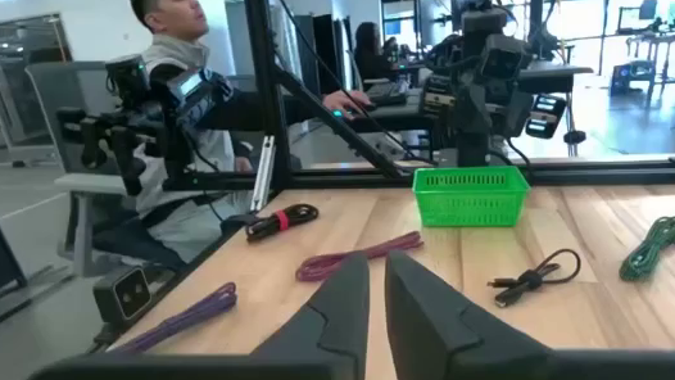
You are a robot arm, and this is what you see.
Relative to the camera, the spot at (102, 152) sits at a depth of sixty-six centimetres.
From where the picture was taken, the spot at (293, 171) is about eighty-five centimetres away.
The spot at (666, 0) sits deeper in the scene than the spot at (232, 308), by three hundred eighty-six centimetres.
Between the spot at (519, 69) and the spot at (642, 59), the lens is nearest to the spot at (519, 69).
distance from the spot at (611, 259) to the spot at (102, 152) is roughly seventy-two centimetres
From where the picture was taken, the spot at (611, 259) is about forty-six centimetres away.
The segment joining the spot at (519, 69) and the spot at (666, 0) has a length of five hundred twenty-six centimetres.
